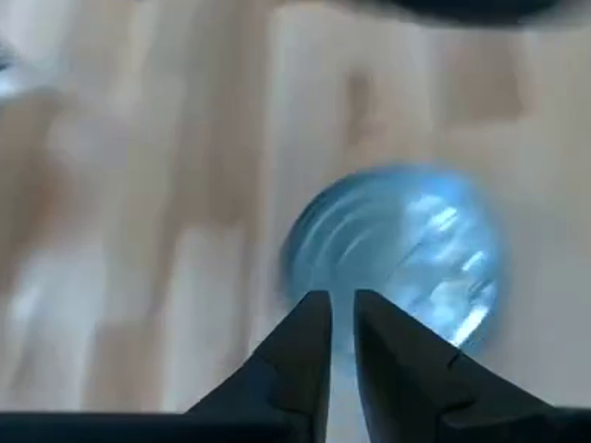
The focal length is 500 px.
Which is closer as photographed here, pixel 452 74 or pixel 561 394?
pixel 561 394

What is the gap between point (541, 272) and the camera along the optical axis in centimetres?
20.2

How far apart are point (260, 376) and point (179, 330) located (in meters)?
0.18

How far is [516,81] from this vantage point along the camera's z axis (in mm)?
239

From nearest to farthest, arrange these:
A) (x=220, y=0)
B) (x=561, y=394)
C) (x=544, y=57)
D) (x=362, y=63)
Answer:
(x=561, y=394) → (x=544, y=57) → (x=362, y=63) → (x=220, y=0)

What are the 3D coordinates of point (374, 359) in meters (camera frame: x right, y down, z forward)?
(0.014, 0.024, 0.084)

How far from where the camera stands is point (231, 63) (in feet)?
0.97

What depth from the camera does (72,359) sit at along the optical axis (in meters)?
0.25

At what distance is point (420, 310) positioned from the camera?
0.18 metres

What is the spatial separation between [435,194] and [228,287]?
0.11 meters

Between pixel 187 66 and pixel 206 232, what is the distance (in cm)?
11.5

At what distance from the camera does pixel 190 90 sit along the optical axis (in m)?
0.30

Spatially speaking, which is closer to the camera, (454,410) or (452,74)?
(454,410)

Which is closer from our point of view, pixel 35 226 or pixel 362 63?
pixel 362 63

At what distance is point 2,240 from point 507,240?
280 millimetres

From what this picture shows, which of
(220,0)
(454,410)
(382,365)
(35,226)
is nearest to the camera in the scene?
(454,410)

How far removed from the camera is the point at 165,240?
26.2 cm

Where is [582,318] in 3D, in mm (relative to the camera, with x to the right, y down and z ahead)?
(113, 38, 191)

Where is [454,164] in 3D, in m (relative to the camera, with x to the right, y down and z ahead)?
(0.074, -0.027, 0.232)

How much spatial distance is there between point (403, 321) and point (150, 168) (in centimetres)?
22.6

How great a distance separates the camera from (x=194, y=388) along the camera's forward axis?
8.89 inches

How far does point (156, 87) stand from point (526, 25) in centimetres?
21.2

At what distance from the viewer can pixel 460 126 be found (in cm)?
23.9
